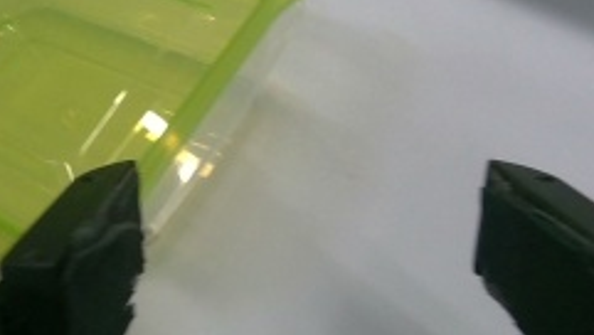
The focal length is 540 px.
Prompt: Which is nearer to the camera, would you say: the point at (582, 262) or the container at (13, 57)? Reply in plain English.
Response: Comparing the point at (582, 262) with the container at (13, 57), the nearer to the camera is the point at (582, 262).

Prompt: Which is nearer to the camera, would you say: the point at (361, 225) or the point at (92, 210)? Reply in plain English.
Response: Comparing the point at (361, 225) with the point at (92, 210), the nearer to the camera is the point at (92, 210).

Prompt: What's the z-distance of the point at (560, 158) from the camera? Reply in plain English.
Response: The point at (560, 158) lies at roughly 0.168m from the camera.

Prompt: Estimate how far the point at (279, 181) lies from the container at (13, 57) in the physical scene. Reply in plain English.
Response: The real-world distance between the container at (13, 57) and the point at (279, 181) is approximately 0.123m.

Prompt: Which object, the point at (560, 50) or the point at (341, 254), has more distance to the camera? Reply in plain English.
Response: Comparing the point at (560, 50) with the point at (341, 254), the object at greater depth is the point at (560, 50).

